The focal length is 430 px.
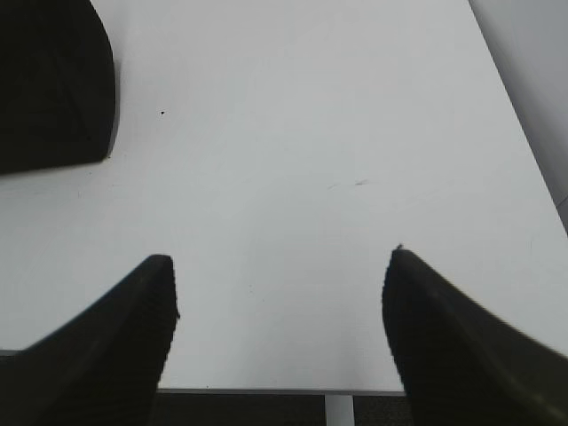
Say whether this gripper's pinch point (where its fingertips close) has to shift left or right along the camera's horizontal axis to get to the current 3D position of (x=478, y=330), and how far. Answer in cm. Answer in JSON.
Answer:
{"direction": "right", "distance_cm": 3.6}

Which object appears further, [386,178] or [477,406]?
[386,178]

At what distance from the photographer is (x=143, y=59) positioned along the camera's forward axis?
0.479 metres

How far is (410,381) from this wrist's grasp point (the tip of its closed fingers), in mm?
40

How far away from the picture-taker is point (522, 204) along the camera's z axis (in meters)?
0.381

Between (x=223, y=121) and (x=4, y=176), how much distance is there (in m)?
0.205

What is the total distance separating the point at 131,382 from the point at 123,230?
0.302 metres

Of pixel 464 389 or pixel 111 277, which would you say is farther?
pixel 111 277

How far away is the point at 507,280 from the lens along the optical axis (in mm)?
346

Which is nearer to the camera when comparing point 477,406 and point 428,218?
point 477,406

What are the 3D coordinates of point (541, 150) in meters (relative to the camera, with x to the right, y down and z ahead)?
(0.254, -0.046, 0.437)

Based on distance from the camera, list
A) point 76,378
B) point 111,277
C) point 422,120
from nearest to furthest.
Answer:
point 76,378, point 111,277, point 422,120

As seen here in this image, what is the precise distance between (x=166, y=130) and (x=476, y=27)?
1.199 feet

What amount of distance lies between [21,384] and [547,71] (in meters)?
0.513

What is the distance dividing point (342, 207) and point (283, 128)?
0.339ft

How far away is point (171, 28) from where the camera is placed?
0.505m

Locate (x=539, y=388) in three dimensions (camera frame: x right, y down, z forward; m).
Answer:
(0.036, 0.027, 0.062)

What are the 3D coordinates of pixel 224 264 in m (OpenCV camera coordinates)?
(-0.050, 0.055, 0.353)

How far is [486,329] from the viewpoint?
3.16 inches

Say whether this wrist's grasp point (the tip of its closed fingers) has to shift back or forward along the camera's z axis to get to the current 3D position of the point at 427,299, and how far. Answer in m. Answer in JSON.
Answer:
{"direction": "back", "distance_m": 0.029}

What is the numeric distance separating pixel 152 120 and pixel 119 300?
37.0 centimetres

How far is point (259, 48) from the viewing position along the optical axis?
0.487m

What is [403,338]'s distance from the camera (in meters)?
0.107

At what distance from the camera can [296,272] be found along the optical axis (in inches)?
13.74

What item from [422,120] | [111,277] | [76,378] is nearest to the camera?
[76,378]

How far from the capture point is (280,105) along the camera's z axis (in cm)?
44.3

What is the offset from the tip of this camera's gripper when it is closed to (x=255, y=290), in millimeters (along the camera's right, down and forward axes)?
(-23, 48, 221)
